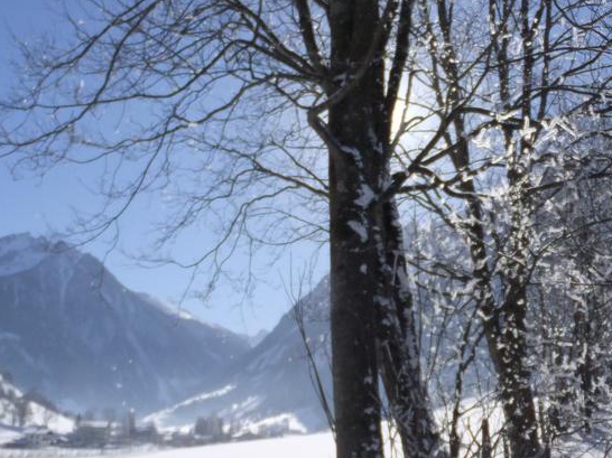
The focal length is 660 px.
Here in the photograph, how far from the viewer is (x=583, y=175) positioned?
534 cm

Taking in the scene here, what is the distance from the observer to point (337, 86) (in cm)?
498

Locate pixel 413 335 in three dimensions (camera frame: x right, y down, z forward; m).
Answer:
(0.79, 0.79, 4.92)

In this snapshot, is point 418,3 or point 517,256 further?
point 418,3

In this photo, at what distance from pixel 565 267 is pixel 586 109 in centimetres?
141

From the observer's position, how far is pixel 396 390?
465 centimetres

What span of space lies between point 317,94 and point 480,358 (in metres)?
2.53

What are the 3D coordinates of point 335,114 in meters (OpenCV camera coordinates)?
(0.22, -0.87, 5.04)

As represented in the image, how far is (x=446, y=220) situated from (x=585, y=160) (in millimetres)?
1240

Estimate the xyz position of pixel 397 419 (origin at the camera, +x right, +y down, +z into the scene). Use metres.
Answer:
(0.63, 1.31, 4.57)

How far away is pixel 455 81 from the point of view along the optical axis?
4.81 m

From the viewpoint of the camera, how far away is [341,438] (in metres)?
4.55

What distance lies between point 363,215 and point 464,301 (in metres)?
1.01

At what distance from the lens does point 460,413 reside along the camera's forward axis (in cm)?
471

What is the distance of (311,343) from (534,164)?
94.2 inches

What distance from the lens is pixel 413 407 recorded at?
457 cm

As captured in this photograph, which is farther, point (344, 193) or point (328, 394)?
point (328, 394)

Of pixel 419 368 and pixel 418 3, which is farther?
pixel 418 3

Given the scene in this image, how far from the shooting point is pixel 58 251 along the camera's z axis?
585cm

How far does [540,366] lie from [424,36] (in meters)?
3.17

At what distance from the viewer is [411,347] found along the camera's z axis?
4.81 m
